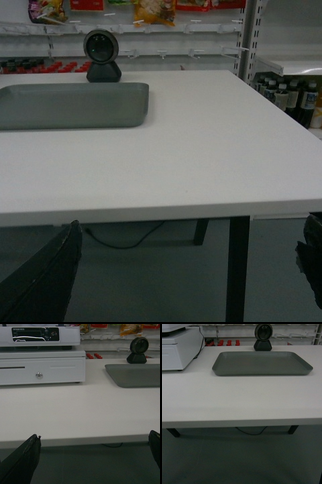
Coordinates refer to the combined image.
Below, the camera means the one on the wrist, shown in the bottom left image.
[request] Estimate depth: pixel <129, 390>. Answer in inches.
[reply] 17.9 inches.
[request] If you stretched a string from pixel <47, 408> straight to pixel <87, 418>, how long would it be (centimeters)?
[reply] 10.9 centimeters.
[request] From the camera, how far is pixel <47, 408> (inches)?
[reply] 13.6 inches.
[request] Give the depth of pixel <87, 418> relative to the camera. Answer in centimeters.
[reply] 31.1 centimeters.
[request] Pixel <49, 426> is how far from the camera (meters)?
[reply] 0.285 meters.
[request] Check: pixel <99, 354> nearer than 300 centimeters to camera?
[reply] Yes.
